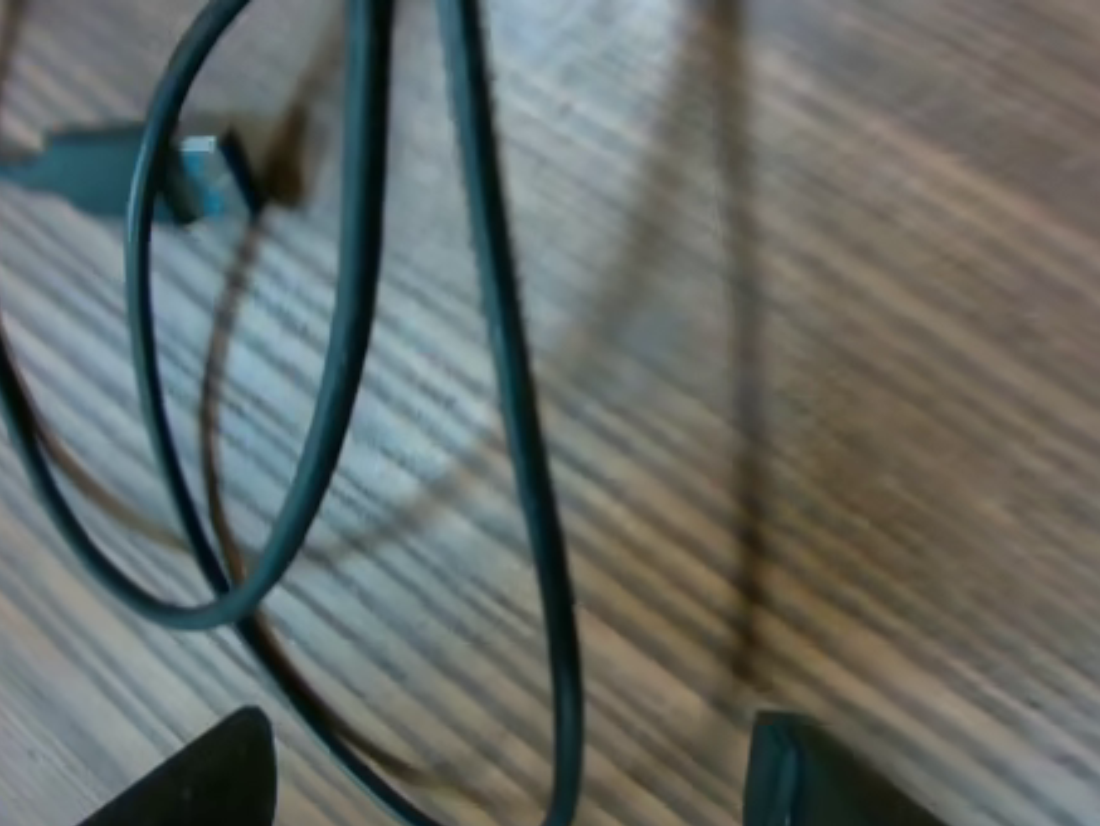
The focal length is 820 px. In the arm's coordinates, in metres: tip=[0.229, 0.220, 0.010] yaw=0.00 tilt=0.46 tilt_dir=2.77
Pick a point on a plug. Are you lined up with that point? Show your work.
Plug: pixel (192, 172)
Spot straight below the gripper: (593, 656)
Gap right in the image ≈ -0.063 m
Gap up in the image ≈ 0.066 m
Image right, in the arm's axes = (cos(yaw), sin(yaw)) = (cos(0.00), sin(0.00)) = (1.000, 0.000)
Image up, in the arm's axes = (-sin(yaw), cos(yaw)) = (0.000, 1.000)
Move = gap right × image right + gap up × image up = -0.063 × (1.000, 0.000) + 0.066 × (0.000, 1.000) = (-0.063, 0.066) m
New position = tip + move = (0.229, 0.220) + (-0.063, 0.066) = (0.166, 0.286) m
Length of the move = √((-0.063)² + 0.066²) = 0.091 m
Lined up (within 0.02 m)? 0.091 ≥ 0.02, so no
